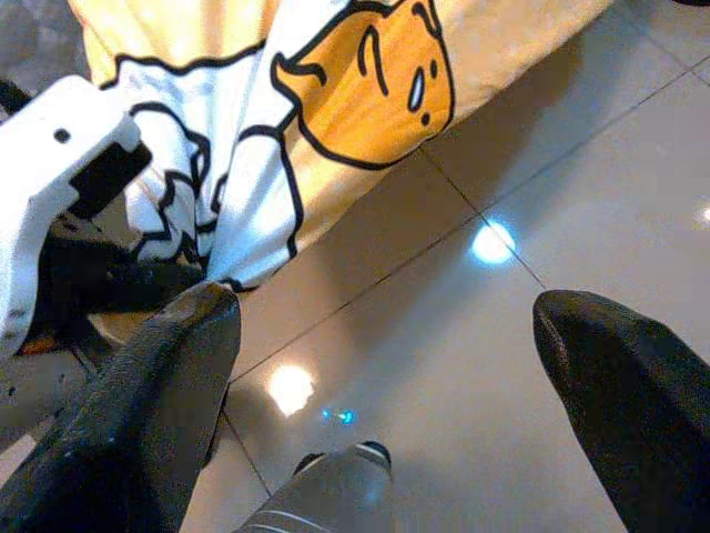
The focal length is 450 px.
Quick check: how far is the point at column 22, row 392 from the point at column 424, row 368 in cm? A rough figure will do. Tell me briefly.

Looks like 57 cm.

Is the gap between the camera and the point at column 22, row 392 smaller than 10 cm? True or false?

false

Can you tell me whether the point at column 107, row 323 or the point at column 435, row 488 is closer to the camera? Answer in a sentence.

The point at column 107, row 323 is in front.

